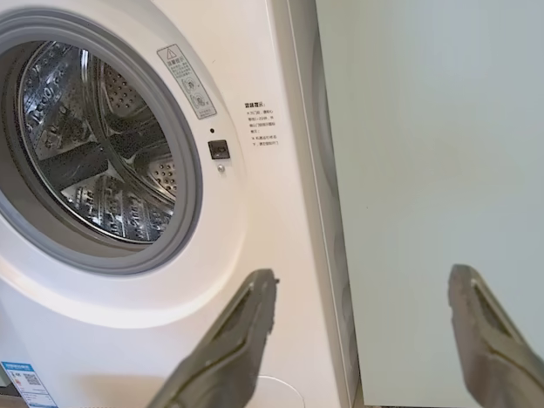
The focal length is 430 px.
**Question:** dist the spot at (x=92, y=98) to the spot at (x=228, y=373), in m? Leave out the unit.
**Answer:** 0.855

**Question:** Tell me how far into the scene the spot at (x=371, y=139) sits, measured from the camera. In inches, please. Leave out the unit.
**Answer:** 17.4

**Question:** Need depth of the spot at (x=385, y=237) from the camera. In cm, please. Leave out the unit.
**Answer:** 48.3

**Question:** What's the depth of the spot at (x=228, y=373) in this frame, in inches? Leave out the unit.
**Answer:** 3.0

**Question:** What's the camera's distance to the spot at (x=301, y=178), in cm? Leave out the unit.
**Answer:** 48.0

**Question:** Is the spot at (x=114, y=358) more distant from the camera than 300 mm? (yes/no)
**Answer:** yes

